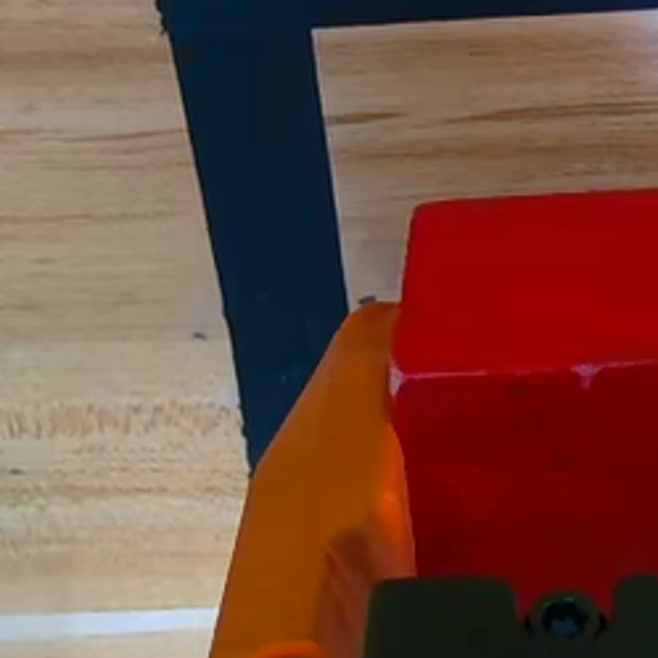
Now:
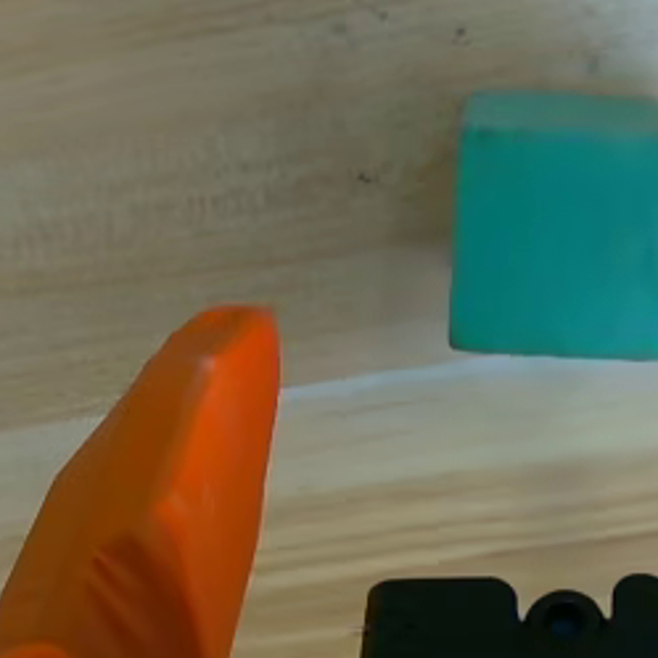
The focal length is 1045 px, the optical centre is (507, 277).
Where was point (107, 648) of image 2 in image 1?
on the gripper
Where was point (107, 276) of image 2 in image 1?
out of view
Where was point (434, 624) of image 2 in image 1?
on the gripper
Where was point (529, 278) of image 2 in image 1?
out of view
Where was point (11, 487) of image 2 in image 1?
out of view
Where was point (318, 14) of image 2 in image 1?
out of view
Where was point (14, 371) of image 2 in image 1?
out of view
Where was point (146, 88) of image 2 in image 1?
out of view
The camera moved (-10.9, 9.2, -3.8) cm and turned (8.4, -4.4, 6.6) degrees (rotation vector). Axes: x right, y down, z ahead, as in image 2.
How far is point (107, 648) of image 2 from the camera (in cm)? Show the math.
Same point in image 1: it moves with the camera, so can't triangulate
Depth by eye ≈ 9.0 cm
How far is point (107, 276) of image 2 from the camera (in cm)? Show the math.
Same point in image 1: out of view, so can't triangulate
Depth by eye ≈ 22.4 cm
